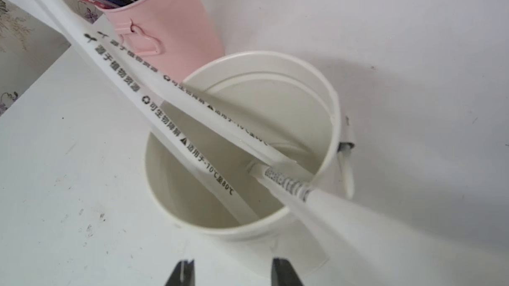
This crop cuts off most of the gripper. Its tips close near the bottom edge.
end effector lateral offset to the pink cup located at (171, 29)	Left: 5 centimeters
Aim at the pink cup located at (171, 29) image vertical direction	Up
fingertips to the storage container located at (257, 239)	2 centimeters
the pink cup located at (171, 29) along-axis distance ahead of gripper	21 centimeters
